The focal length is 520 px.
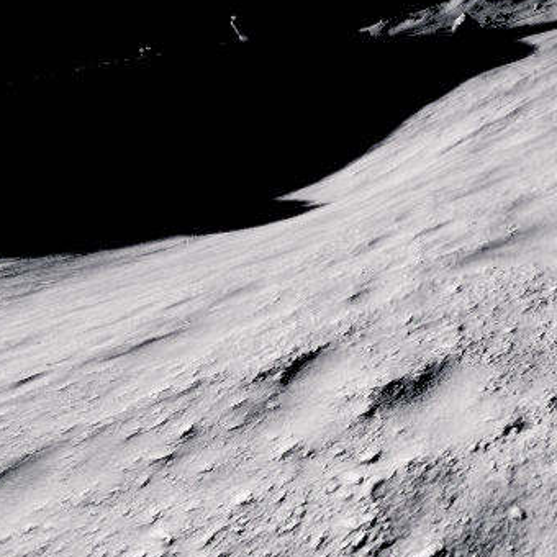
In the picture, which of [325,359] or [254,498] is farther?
[325,359]

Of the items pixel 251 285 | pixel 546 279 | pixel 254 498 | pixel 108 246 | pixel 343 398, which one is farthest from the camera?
pixel 108 246

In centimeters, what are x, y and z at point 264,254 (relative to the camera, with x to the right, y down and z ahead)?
(-24, -56, 1104)

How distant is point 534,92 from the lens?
24.1 m

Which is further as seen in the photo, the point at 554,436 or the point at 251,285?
the point at 251,285

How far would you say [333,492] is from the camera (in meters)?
2.57

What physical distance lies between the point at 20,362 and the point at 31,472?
4358 millimetres

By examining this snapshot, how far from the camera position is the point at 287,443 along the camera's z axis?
311 cm

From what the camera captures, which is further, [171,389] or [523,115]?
[523,115]

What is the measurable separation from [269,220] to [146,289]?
35.6 feet

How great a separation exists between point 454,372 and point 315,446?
2.98 feet

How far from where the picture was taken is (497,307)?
3700 mm

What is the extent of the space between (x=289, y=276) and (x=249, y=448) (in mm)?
4602

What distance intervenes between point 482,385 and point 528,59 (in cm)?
4653

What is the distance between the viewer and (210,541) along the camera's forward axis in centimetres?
260

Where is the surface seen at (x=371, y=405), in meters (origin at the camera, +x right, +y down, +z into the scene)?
(0.55, 0.71, 3.14)

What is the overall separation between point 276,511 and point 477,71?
54114 millimetres

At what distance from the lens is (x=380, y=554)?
2129 mm

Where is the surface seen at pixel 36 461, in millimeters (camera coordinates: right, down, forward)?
(-1710, 1270, 4254)

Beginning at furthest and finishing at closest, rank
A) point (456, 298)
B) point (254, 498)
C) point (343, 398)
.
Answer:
point (456, 298) > point (343, 398) > point (254, 498)

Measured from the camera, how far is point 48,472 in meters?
3.98

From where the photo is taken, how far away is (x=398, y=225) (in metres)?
8.29

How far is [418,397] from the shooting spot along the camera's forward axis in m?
3.02
